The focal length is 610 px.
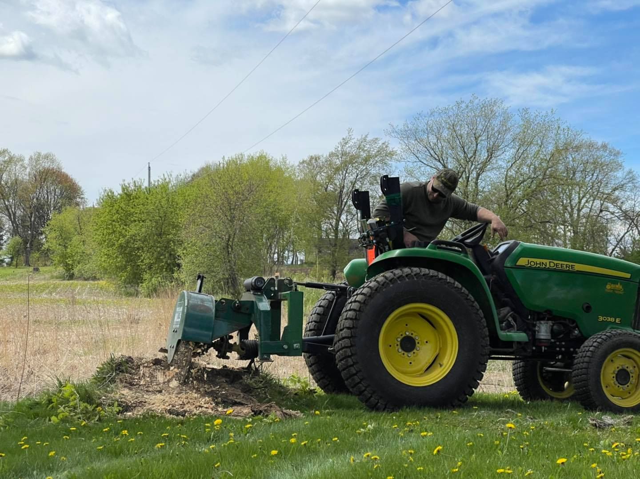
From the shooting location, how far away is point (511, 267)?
17.7 ft

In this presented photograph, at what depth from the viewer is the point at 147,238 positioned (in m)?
34.0

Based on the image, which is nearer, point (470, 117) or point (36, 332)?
point (36, 332)

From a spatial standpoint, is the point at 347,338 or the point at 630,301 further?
the point at 630,301

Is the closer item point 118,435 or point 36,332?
point 118,435

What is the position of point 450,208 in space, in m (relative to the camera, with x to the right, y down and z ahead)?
(1.21, -0.29, 5.62)

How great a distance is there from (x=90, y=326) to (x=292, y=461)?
22.7 ft

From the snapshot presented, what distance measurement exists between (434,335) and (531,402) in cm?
151

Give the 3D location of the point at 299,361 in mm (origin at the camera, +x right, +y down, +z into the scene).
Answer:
(-314, 1852, 9258)

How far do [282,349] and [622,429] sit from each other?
2491mm

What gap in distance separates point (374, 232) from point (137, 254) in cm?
3168

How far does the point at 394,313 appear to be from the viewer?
4668 millimetres

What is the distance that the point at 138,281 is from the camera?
3512cm

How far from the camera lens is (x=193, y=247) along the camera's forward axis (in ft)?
92.7

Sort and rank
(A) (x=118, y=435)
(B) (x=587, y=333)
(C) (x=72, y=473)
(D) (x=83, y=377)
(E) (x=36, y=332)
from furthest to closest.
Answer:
(E) (x=36, y=332) → (D) (x=83, y=377) → (B) (x=587, y=333) → (A) (x=118, y=435) → (C) (x=72, y=473)

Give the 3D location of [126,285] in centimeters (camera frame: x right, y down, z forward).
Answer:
(-1114, 264, 3503)

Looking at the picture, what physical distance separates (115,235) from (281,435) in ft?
109

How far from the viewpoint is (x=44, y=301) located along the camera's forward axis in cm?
1828

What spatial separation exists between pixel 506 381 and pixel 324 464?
6.31 meters

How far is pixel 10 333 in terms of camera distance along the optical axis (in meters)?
9.21

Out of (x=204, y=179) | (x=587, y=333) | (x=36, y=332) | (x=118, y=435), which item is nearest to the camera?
(x=118, y=435)

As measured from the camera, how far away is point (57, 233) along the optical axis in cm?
5191

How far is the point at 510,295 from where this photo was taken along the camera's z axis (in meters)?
5.43
